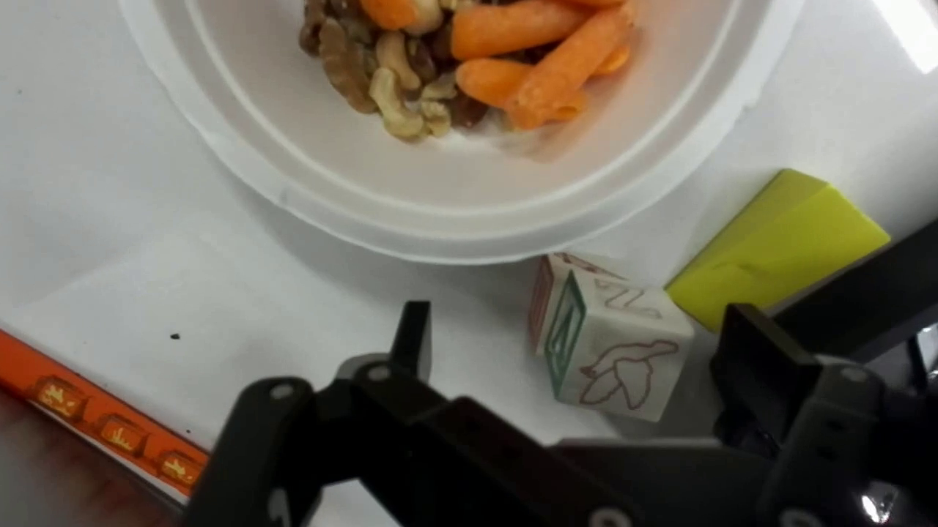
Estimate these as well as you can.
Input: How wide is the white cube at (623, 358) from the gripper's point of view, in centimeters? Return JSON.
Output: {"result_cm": 5}
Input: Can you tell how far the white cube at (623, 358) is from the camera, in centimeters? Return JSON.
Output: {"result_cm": 14}
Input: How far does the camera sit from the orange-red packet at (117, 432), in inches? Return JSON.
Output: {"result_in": 9}
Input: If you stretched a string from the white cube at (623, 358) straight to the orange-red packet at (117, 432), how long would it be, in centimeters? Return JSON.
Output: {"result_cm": 20}
